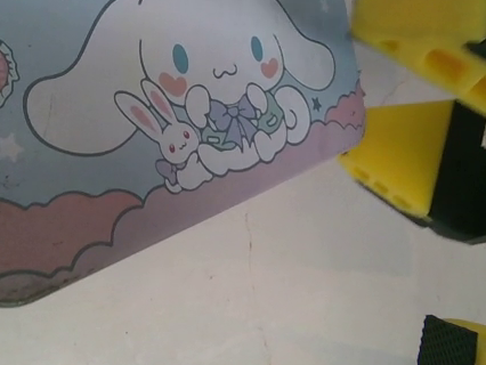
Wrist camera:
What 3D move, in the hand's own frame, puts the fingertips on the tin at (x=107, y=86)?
0.021 meters left, then 0.044 meters up, then 0.039 meters forward

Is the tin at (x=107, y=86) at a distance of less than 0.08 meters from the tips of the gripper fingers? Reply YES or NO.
YES

